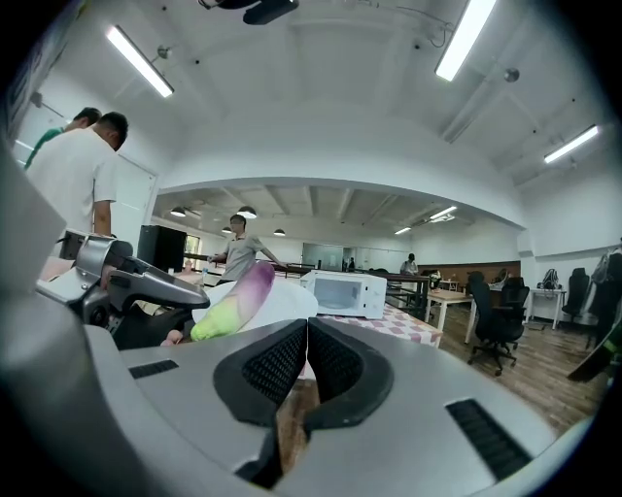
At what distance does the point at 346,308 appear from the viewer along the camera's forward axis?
848 millimetres

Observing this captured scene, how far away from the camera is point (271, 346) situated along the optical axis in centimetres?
6.8

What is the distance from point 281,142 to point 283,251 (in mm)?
4628

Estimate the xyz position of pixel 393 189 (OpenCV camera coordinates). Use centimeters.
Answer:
(116.7, -79.4, 182.7)

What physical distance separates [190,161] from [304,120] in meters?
2.126

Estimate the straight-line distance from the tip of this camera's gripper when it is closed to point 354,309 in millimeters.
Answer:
836

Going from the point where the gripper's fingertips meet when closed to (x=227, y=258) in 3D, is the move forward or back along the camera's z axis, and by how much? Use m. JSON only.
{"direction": "forward", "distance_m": 1.558}

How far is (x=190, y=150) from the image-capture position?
198.9 centimetres

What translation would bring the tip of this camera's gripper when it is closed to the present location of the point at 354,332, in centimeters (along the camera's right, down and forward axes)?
(3.5, 0.2, -2.3)

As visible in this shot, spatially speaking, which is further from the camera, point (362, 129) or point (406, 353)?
point (362, 129)

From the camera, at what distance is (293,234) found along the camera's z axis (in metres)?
6.076

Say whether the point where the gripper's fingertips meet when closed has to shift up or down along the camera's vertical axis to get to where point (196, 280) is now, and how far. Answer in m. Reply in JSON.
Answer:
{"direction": "down", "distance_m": 0.299}

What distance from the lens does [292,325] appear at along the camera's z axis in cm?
9.5

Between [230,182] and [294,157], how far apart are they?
1.036 meters

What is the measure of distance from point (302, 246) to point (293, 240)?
1.571 feet

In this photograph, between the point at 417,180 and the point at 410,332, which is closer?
the point at 410,332

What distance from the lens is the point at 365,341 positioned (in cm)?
7.1

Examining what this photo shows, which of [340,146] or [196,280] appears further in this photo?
[340,146]

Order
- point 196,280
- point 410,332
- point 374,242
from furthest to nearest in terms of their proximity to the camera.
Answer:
point 374,242 → point 196,280 → point 410,332

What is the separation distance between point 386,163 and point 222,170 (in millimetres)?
2448

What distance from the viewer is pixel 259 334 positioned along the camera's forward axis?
80 mm

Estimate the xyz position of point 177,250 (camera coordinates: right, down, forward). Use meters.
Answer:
(-1.462, 0.054, 1.285)

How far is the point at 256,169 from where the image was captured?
1881 mm

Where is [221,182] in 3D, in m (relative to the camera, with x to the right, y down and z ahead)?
(-1.377, -0.993, 1.955)

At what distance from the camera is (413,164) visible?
1.761 meters

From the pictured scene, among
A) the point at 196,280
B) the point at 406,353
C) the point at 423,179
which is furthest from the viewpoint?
the point at 423,179

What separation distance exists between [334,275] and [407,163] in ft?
6.961
